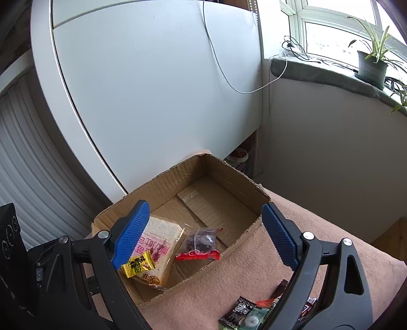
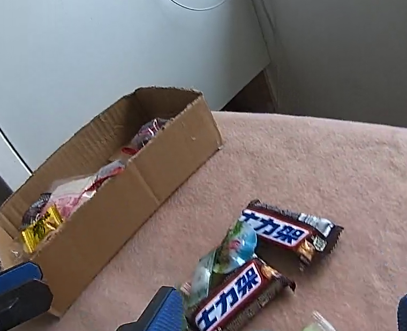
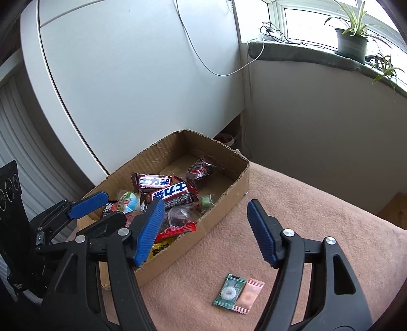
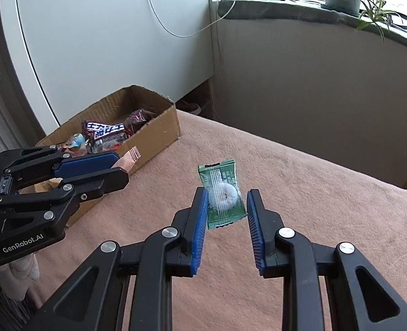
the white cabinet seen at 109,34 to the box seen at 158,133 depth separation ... 6.8 cm.
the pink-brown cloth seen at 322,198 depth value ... 23.3 cm.
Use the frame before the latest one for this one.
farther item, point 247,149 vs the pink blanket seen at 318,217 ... Point 247,149.
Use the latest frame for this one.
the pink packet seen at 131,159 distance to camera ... 15.6 cm.
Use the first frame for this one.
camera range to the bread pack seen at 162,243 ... 19.7 cm.
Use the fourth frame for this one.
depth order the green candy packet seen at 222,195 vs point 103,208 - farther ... Point 103,208.
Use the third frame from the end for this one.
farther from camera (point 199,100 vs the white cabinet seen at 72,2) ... The white cabinet seen at 72,2.
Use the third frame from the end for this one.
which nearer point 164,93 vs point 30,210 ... Point 30,210.
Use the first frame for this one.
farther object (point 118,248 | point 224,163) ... Point 224,163.
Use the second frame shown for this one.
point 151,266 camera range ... 26.8 cm.
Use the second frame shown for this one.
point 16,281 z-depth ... 19.0 cm.
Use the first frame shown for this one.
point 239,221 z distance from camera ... 24.5 cm.
